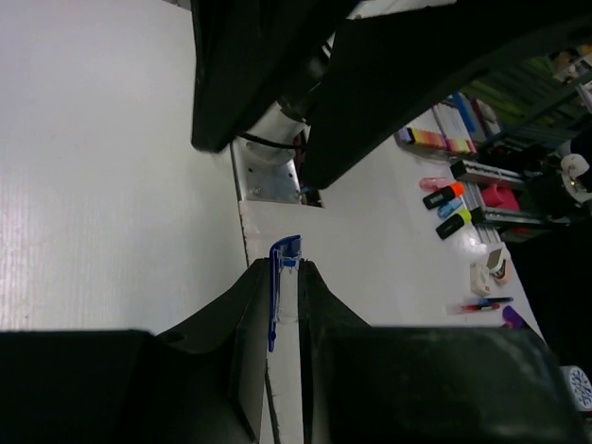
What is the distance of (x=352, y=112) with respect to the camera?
0.508 ft

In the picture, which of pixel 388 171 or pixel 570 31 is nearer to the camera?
pixel 570 31

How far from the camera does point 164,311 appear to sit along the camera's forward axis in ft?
1.131

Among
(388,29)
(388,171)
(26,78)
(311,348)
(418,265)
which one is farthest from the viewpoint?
(388,171)

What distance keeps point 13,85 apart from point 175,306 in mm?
262

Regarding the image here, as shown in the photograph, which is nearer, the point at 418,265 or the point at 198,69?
the point at 198,69

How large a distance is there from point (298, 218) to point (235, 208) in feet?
0.283

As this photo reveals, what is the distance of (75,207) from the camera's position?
0.339 meters

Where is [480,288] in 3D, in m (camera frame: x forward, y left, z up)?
(0.625, -0.315, -0.113)

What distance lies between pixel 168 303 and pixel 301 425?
179 mm

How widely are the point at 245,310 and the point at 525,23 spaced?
0.124 meters

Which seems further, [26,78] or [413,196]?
[413,196]

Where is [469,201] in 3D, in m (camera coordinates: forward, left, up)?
(0.753, -0.355, 0.042)

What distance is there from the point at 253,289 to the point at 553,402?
87 mm

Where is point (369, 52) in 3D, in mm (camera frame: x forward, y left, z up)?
(152, -30, 70)

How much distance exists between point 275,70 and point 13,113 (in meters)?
0.362

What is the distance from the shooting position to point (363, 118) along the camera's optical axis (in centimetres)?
15.2

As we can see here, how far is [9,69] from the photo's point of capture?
1.173 feet

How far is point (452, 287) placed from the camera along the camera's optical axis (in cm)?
60.4

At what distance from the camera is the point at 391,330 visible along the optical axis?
0.113 ft

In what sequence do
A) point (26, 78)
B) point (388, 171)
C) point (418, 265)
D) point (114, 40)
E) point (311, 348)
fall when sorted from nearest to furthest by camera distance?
1. point (311, 348)
2. point (26, 78)
3. point (114, 40)
4. point (418, 265)
5. point (388, 171)

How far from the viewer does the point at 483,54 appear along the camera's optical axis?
125 mm

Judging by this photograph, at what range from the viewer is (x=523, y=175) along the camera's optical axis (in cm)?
90.7
